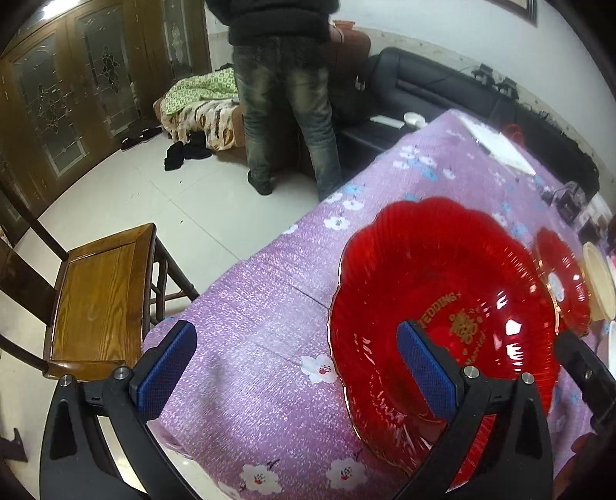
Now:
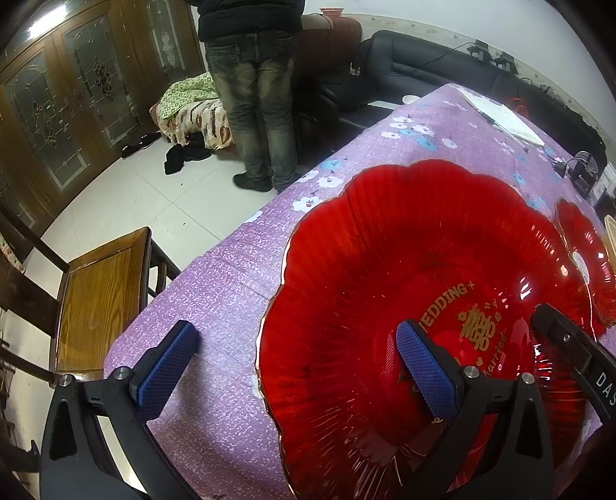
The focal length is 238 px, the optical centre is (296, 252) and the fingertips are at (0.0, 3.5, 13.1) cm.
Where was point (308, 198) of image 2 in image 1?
[337, 218]
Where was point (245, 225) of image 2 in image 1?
[284, 236]
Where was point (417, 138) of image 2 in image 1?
[423, 169]
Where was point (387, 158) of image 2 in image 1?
[398, 187]
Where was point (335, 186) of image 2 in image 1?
[358, 209]
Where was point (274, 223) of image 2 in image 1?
[310, 237]
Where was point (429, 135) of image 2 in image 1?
[432, 166]
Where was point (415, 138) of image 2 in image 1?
[421, 169]
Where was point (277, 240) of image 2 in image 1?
[315, 252]
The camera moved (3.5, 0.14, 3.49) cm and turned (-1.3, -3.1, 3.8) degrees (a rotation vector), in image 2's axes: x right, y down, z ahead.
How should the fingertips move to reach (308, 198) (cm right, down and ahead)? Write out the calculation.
In image 1: (337, 218)
Lens distortion: small
Corrected for the turn = (337, 218) rotated by (1.3, 3.1, -3.8) degrees = (348, 209)
Disparity in x = 348 − 308 = 40 px
Pixels from centre = 348 − 296 = 52 px
Depth = (focal length × move right − pixels from centre × move ahead) / disparity = (238 × 3.5 − 52 × 3.49) / 40 = (833 − 181.48) / 40 = 651.52 / 40 = 16.3 cm
Right of the camera = (x − centre x) × depth / focal length = (308 − 296) × 16.3 / 238 = 0.8 cm
Down from the camera = (y − centre y) × depth / focal length = (198 − 252) × 16.3 / 238 = -3.7 cm
Offset = (right, down, depth) − fingertips = (0.8, -3.7, 16.3) − (0.0, 3.5, 13.1) = (0.8, -7.2, 3.2) cm
Would the fingertips close on that exact spot? no
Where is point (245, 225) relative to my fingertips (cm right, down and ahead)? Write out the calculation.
In image 1: (284, 236)
Lens distortion: small
Corrected for the turn = (284, 236) rotated by (1.3, 3.1, -3.8) degrees = (296, 231)
Disparity in x = 296 − 245 = 51 px
Pixels from centre = 296 − 296 = 0 px
Depth = (focal length × move right − pixels from centre × move ahead) / disparity = (238 × 3.5 − 0 × 3.49) / 51 = (833 − 0) / 51 = 833 / 51 = 16.3 cm
Right of the camera = (x − centre x) × depth / focal length = (245 − 296) × 16.3 / 238 = -3.5 cm
Down from the camera = (y − centre y) × depth / focal length = (225 − 252) × 16.3 / 238 = -1.8 cm
Offset = (right, down, depth) − fingertips = (-3.5, -1.8, 16.3) − (0.0, 3.5, 13.1) = (-3.5, -5.3, 3.2) cm
Would the fingertips close on that exact spot? no
